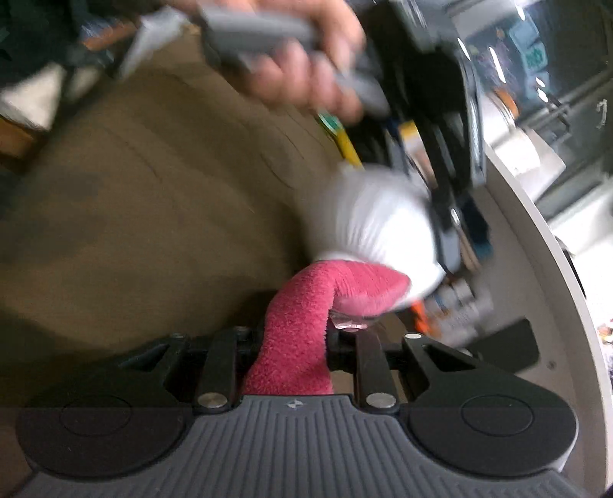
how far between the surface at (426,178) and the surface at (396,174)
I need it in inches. Approximately 11.9 inches.
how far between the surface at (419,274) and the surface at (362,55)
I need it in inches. Approximately 5.5 inches.
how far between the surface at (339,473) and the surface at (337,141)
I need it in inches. Approximately 23.8 inches.
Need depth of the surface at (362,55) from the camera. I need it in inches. Approximately 5.2 inches.
